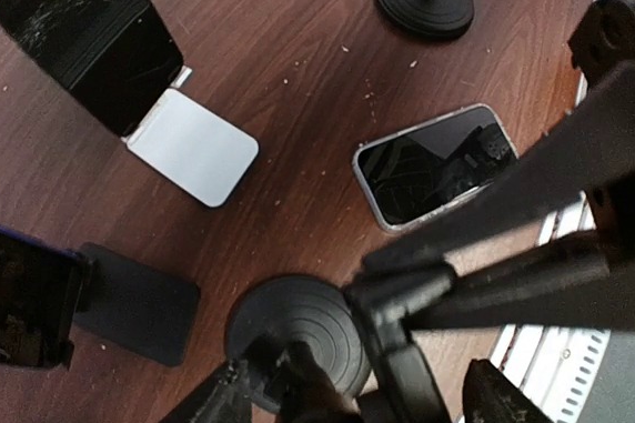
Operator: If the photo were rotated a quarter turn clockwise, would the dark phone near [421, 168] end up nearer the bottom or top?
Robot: bottom
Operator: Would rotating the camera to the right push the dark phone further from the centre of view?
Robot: no
